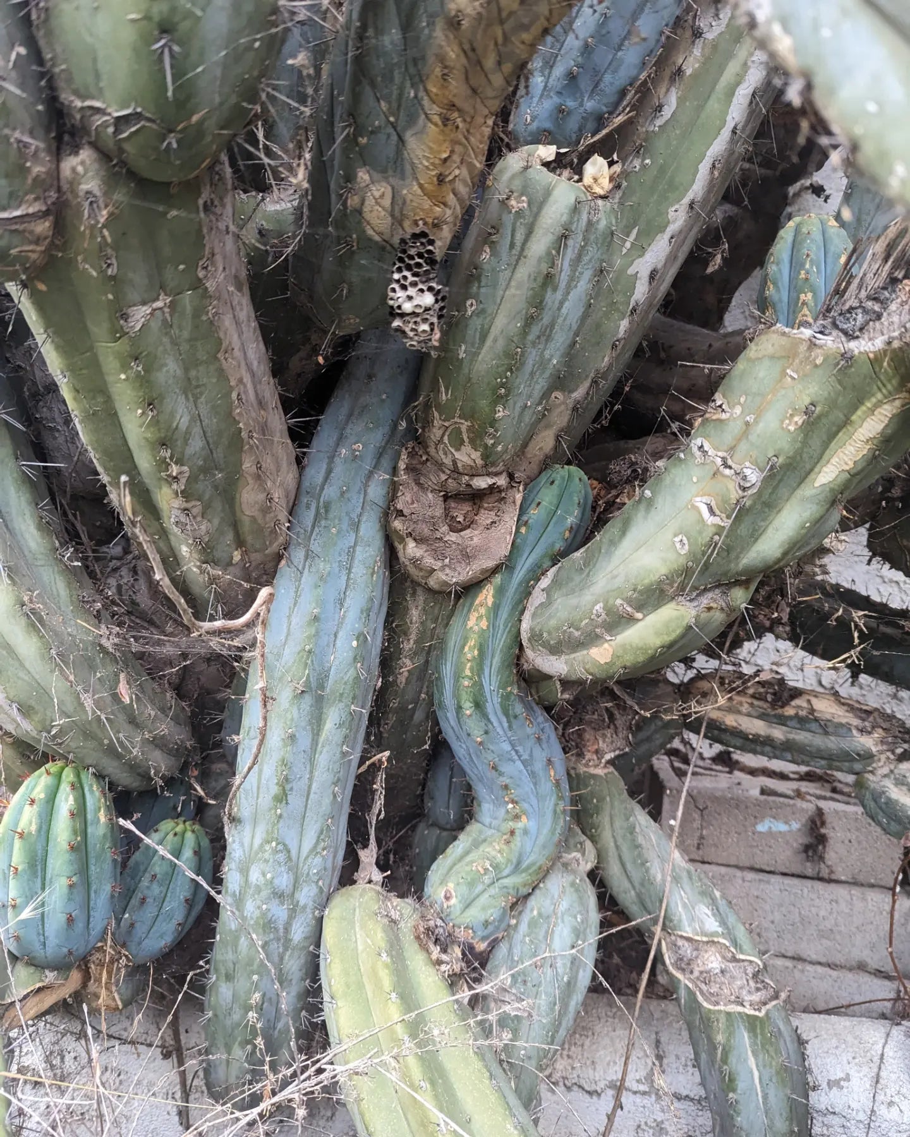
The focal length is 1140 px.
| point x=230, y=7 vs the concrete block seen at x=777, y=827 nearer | point x=230, y=7 |
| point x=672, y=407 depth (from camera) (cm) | 77.1 |
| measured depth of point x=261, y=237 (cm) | 59.7 |
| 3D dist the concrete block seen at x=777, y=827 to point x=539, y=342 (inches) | 24.8 |
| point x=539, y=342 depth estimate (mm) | 568 |
